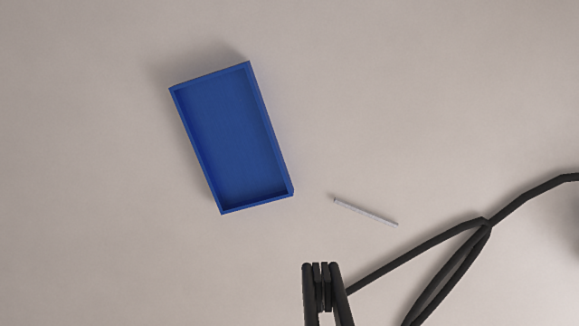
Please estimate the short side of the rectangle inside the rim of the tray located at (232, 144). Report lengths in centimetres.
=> 4.9
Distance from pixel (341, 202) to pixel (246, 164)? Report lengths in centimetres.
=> 7.2
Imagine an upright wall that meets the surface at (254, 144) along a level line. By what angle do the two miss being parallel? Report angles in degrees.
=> 90
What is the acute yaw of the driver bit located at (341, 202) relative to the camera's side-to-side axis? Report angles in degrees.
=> 23
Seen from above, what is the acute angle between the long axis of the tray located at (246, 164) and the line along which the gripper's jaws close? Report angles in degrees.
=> 74
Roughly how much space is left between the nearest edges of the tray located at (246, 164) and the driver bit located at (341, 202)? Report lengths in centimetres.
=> 2.9
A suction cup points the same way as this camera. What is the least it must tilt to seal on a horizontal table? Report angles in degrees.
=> 21
